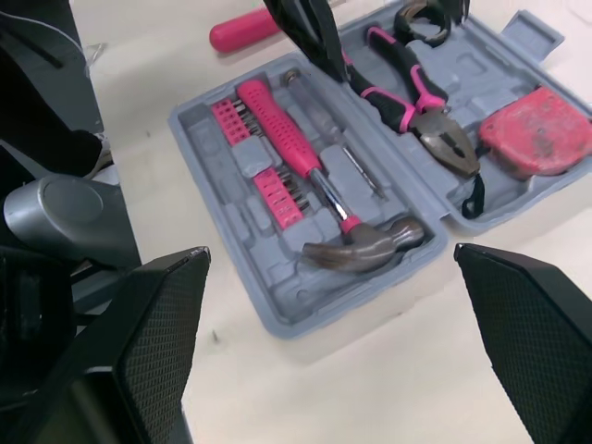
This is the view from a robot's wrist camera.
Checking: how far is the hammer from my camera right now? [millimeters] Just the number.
240
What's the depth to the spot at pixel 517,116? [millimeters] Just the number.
229
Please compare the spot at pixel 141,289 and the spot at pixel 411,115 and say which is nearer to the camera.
spot at pixel 141,289
